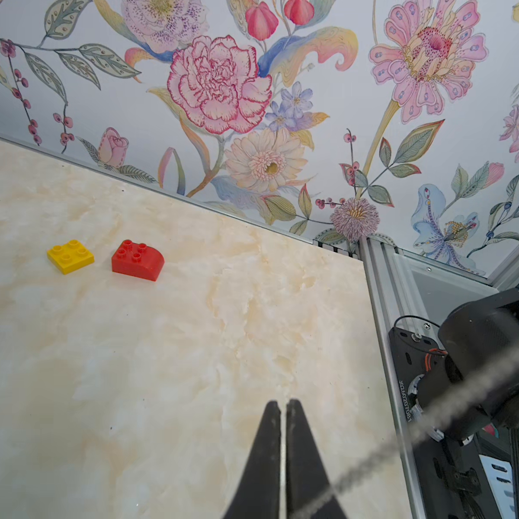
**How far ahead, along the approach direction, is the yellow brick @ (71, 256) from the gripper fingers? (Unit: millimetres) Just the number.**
213

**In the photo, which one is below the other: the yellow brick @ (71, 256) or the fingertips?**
the fingertips

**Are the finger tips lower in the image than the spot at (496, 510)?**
no

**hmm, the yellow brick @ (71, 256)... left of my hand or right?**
left

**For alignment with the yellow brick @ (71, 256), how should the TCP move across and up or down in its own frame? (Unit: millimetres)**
left by 228, down by 55

